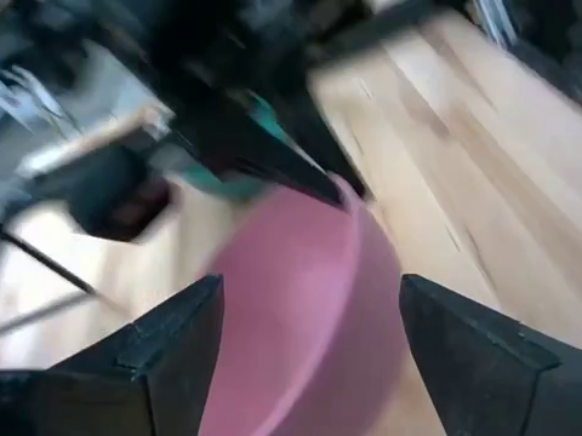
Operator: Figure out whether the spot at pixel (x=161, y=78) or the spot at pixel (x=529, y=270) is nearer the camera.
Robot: The spot at pixel (x=161, y=78)
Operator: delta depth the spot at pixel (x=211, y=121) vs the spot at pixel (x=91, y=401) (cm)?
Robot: About 13.0 cm
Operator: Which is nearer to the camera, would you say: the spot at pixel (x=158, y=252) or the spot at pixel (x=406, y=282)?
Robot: The spot at pixel (x=406, y=282)
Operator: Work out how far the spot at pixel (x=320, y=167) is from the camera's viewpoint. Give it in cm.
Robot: About 18.3 cm
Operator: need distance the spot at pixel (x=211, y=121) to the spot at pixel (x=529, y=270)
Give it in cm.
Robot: About 23.6 cm
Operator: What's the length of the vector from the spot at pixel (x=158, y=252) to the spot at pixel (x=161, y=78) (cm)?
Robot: About 29.6 cm
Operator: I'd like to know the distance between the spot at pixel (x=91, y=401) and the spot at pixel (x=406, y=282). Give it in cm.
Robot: About 8.0 cm
